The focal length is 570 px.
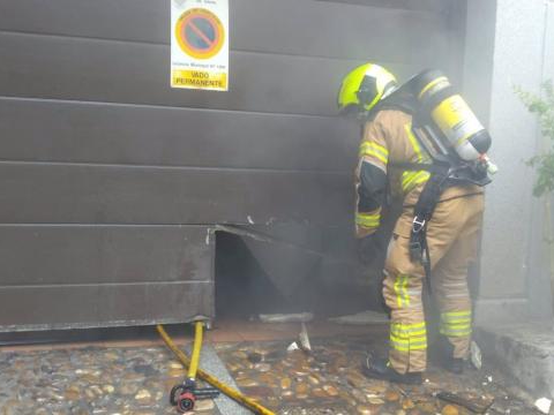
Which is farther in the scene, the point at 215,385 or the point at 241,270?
the point at 241,270

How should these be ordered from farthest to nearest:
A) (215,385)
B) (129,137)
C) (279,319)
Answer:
(279,319)
(129,137)
(215,385)

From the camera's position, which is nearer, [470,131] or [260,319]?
[470,131]

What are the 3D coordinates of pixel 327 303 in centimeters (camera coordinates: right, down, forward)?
(41, 79, 469)

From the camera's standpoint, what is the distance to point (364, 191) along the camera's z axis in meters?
3.53

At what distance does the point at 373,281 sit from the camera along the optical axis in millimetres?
4661

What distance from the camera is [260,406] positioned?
3.07 m

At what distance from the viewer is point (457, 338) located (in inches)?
150

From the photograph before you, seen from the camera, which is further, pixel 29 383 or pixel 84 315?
pixel 84 315

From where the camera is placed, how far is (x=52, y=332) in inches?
160

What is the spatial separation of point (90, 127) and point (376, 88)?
6.25 ft

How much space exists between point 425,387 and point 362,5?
9.12 feet

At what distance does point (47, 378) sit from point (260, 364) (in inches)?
50.7

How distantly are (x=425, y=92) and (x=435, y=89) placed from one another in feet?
0.21

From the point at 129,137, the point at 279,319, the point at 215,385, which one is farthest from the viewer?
the point at 279,319

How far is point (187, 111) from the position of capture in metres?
4.04

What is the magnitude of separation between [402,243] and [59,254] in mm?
2264

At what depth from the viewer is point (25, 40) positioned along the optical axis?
12.2 feet

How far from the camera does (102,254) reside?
3963 mm

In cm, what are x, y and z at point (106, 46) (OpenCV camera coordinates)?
(-113, -107, 385)

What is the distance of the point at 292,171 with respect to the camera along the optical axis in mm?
4307

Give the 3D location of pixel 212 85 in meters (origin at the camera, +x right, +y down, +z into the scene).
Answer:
(-0.45, -0.86, 4.06)

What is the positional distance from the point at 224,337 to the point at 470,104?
2.52 m
